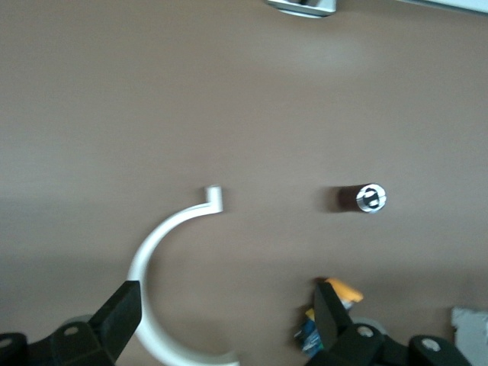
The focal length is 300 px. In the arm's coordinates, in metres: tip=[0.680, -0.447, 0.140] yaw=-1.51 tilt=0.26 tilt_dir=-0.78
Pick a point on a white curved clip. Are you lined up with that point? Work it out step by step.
White curved clip: pixel (146, 252)
Where the gripper would land: (210, 258)
Offset right in the image ~ -0.060 m
Offset up in the image ~ 0.011 m
Image right, in the arm's axes = (cos(yaw), sin(yaw)) = (cos(-1.51), sin(-1.51)) = (0.061, -0.998)
Image up, in the arm's axes = (-sin(yaw), cos(yaw)) = (0.998, 0.061)
Move = offset right * image right + offset up * image up = -0.060 * (0.061, -0.998) + 0.011 * (0.998, 0.061) = (0.007, 0.061) m
Goal = tip + move = (0.680, -0.447) + (0.007, 0.061) = (0.687, -0.386) m
Length of the move = sqrt(0.007**2 + 0.061**2) = 0.061 m
Lined up (within 0.02 m)? 0.061 >= 0.02, so no
